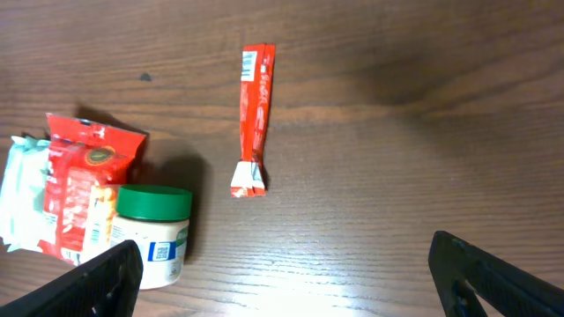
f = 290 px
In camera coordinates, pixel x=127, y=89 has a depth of 330 millimeters.
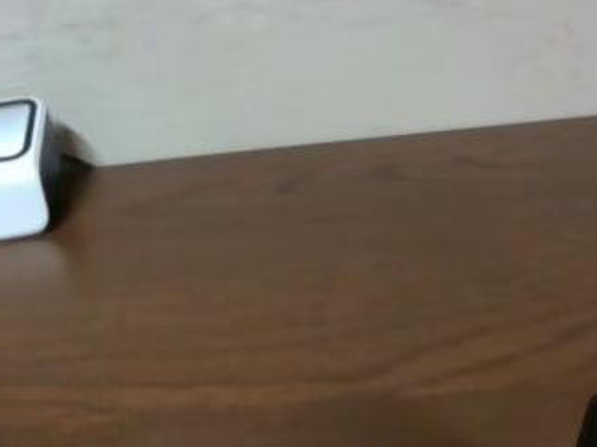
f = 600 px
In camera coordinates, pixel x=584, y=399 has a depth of 307 millimeters.
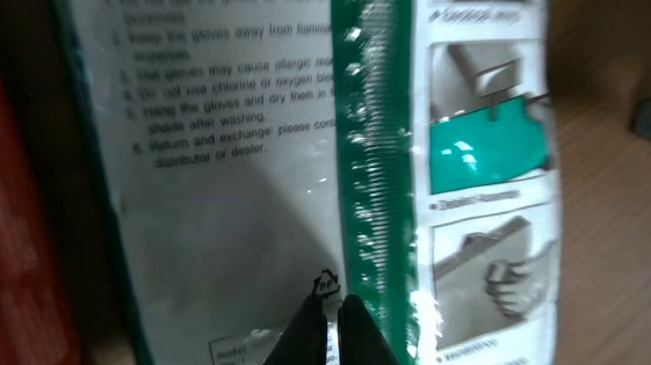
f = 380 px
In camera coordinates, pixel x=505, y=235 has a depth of 106 millimeters.
